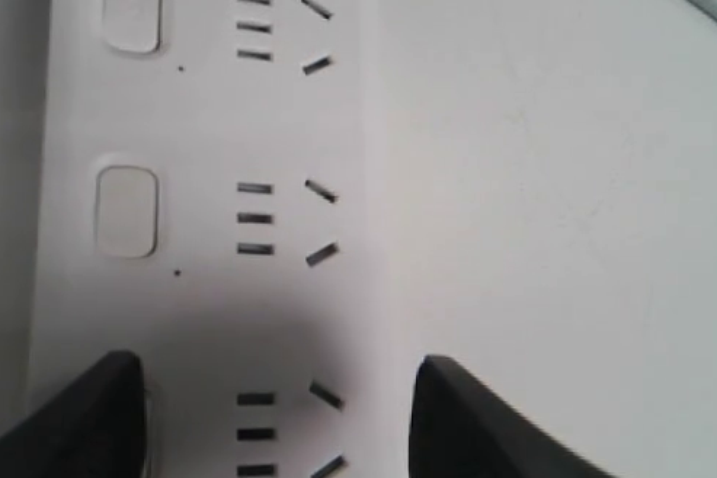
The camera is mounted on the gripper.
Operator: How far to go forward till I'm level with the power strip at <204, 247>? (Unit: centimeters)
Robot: The along-axis distance from the fingertips to the power strip at <204, 247> works out to 3.1 centimeters.
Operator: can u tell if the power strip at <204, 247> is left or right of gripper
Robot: Measured against the claw, the power strip at <204, 247> lies left.
